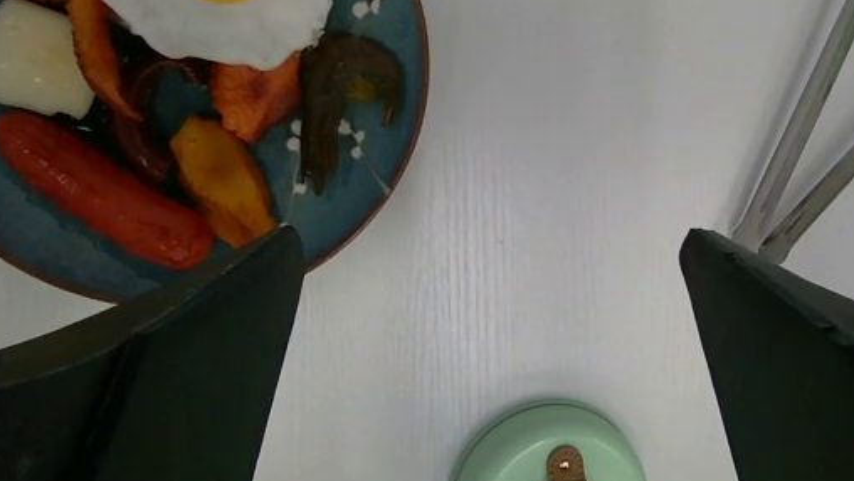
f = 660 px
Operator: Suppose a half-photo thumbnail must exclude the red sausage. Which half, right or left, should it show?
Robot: right
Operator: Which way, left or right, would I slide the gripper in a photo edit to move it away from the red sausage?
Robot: right
